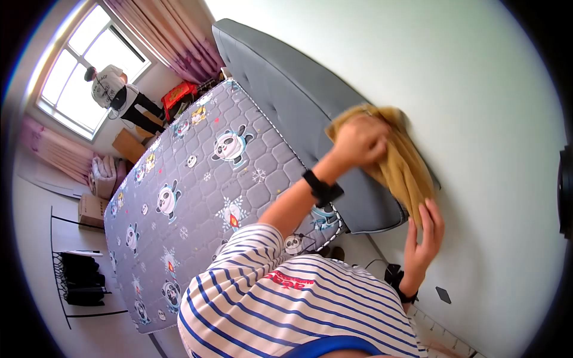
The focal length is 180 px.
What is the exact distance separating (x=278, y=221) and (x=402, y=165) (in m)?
0.261

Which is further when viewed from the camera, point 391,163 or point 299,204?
point 299,204

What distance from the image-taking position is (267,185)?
984 millimetres

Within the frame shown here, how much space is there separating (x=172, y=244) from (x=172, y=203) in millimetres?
290

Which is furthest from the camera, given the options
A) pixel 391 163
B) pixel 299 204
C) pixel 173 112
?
pixel 173 112

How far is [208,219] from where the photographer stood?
1013 millimetres

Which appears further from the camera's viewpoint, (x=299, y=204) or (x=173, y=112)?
(x=173, y=112)

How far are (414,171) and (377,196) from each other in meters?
0.106

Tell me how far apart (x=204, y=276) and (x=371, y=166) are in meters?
0.344

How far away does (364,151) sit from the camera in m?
0.324

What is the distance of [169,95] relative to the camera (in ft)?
5.711

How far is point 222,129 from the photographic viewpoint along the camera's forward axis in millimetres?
1146

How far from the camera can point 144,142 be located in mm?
2164

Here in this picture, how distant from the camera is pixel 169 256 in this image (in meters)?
1.005

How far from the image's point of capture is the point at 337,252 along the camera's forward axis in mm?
1283

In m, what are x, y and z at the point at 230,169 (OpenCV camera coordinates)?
(-0.377, -0.136, 1.062)

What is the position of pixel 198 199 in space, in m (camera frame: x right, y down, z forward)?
(-0.594, 0.045, 1.049)

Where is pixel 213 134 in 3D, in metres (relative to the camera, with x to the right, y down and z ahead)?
(-0.557, -0.403, 1.162)

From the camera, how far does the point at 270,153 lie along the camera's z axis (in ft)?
3.370

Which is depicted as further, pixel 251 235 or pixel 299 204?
pixel 299 204

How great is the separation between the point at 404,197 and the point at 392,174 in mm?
48

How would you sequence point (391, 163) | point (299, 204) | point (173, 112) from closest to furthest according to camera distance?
1. point (391, 163)
2. point (299, 204)
3. point (173, 112)

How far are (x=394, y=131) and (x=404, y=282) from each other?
1.041ft
